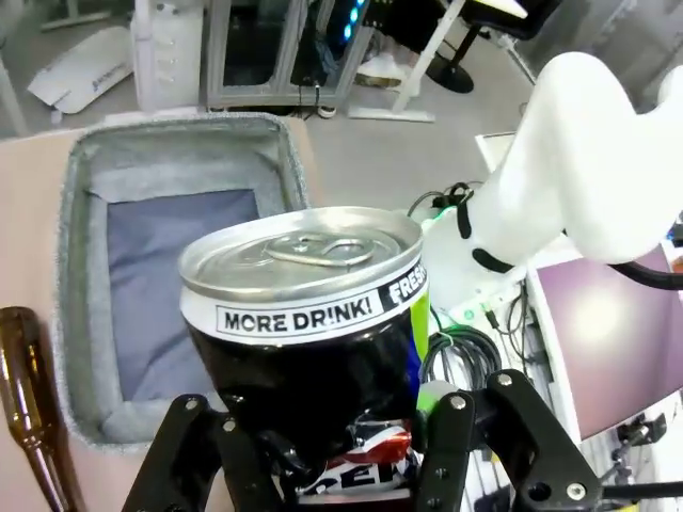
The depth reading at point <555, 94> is 29.8 cm.
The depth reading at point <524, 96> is 236.8 cm.
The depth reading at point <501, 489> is 49.6 cm.
